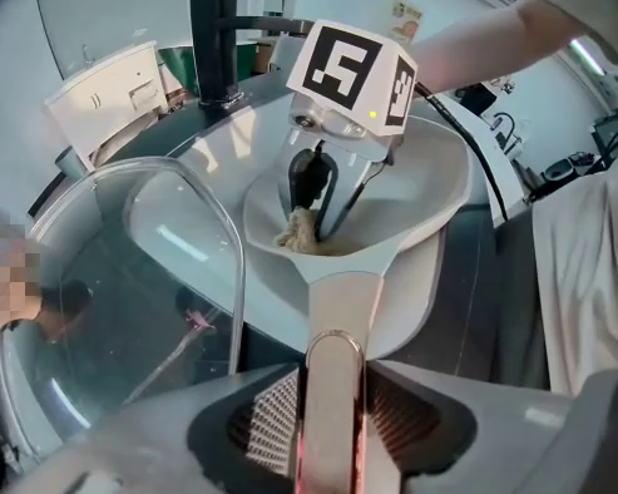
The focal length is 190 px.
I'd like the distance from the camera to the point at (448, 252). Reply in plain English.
Estimated at 163 millimetres.

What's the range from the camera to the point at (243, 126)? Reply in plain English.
246 millimetres, roughly.

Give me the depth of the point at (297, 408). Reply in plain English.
About 83 millimetres.

